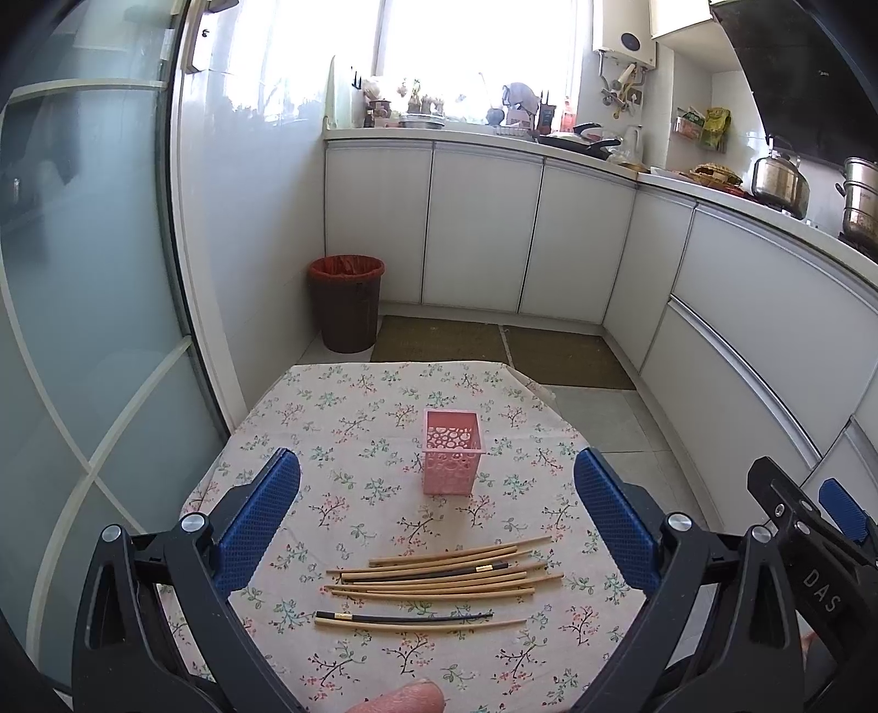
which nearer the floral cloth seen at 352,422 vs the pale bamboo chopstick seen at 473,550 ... The pale bamboo chopstick.
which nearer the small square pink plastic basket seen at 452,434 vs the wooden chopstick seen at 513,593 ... The wooden chopstick.
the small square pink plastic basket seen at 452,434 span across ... 7 cm.
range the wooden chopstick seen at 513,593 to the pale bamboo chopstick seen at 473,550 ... 8 cm.
